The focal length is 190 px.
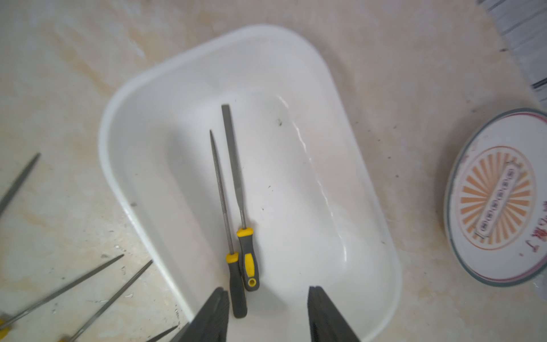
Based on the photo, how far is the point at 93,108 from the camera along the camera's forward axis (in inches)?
6.69

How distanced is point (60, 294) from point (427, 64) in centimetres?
43.5

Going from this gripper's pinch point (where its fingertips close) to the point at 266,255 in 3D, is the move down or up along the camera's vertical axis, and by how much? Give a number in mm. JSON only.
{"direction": "down", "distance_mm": 24}

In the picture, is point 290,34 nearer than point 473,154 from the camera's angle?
Yes

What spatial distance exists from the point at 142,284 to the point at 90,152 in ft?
0.413

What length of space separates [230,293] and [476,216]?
29.8cm

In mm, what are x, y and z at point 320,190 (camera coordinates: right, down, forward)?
(54, 12, 202)

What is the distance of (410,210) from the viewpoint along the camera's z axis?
227mm

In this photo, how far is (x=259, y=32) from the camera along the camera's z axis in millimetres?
119

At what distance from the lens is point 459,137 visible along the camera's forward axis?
230mm

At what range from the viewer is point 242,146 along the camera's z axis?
0.617ft

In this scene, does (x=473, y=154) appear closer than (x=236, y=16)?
No

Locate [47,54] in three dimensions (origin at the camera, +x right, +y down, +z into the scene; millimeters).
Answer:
(-187, -97, 161)

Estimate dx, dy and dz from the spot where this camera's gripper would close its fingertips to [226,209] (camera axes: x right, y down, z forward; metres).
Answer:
(-0.044, -0.022, 0.095)

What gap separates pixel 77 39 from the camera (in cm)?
16.4

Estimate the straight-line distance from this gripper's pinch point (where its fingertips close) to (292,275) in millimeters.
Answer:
119

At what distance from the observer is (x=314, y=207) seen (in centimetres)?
20.3

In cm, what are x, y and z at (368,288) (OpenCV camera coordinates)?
(9.5, 9.8, 18.4)

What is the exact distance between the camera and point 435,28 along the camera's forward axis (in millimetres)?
216

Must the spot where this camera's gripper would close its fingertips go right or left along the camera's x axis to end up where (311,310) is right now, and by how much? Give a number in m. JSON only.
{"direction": "right", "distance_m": 0.018}

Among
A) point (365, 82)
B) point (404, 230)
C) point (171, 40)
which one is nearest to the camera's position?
point (171, 40)

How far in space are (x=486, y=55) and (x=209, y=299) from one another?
368 mm

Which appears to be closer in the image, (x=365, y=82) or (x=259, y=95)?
(x=259, y=95)

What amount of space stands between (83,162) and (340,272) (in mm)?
270

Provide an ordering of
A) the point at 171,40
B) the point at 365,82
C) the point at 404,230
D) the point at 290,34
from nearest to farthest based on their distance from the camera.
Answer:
the point at 290,34 → the point at 171,40 → the point at 365,82 → the point at 404,230

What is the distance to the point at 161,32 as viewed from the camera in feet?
0.568

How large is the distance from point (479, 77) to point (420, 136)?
10.1cm
